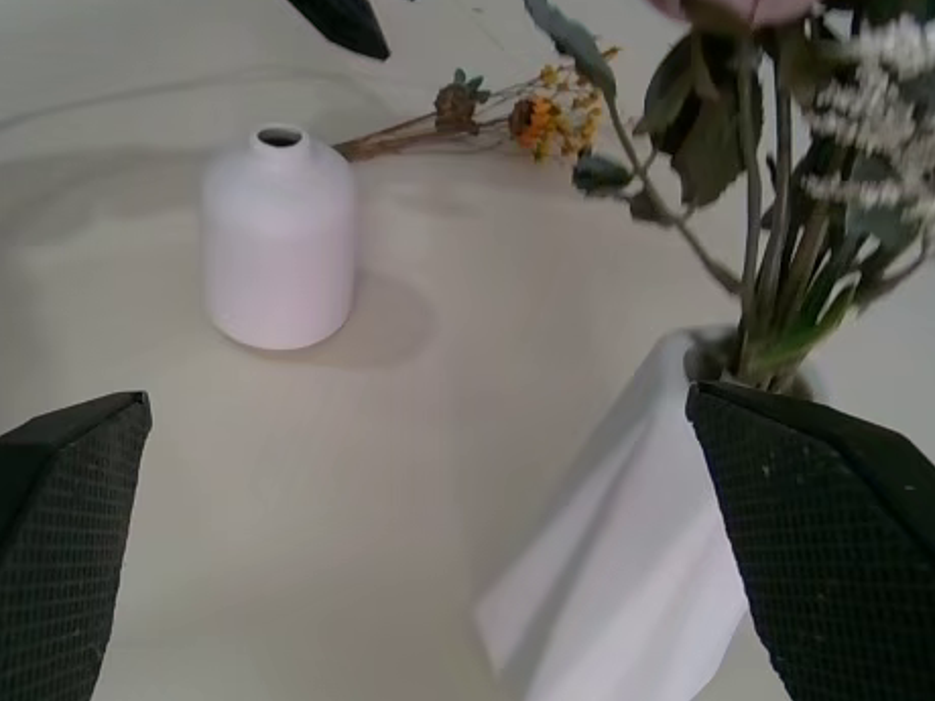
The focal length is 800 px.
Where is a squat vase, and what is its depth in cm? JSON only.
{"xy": [275, 240], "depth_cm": 34.8}
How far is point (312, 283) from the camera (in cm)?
36.5
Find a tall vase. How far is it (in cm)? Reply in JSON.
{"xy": [629, 606], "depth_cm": 23.0}
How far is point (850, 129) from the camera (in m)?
0.139
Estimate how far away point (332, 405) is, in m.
0.389
